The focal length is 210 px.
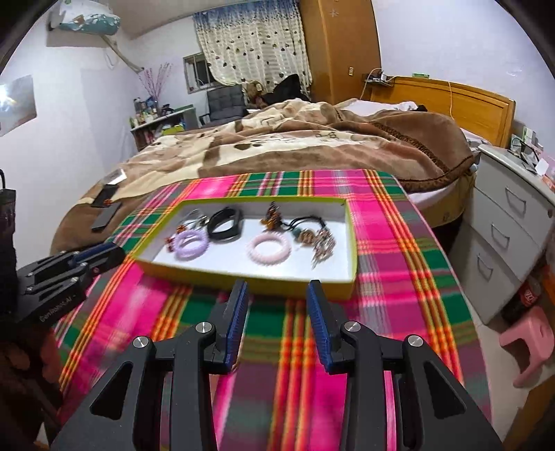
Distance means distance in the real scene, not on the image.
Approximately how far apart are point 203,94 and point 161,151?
69.55 inches

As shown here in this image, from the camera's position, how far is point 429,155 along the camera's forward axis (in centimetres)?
59.4

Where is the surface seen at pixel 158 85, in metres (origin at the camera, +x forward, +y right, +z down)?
(1.950, -1.525, -1.906)

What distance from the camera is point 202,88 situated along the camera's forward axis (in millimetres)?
2145

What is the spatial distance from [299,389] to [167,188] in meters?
0.531

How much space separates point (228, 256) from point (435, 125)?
0.874m

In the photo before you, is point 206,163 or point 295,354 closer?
point 295,354

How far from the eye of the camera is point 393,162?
23.58 inches

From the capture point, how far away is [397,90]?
48.98 inches

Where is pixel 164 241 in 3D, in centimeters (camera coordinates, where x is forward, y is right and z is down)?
(31.4, -18.0, 1.4)

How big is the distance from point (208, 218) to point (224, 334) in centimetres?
30.1

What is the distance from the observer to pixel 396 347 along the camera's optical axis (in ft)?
0.222

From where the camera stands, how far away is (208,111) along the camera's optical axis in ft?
7.470

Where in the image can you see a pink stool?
[531,343]

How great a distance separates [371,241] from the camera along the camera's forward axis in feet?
0.870

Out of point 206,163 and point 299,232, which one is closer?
point 299,232

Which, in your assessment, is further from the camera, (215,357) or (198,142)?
(198,142)

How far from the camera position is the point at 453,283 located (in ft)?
0.606
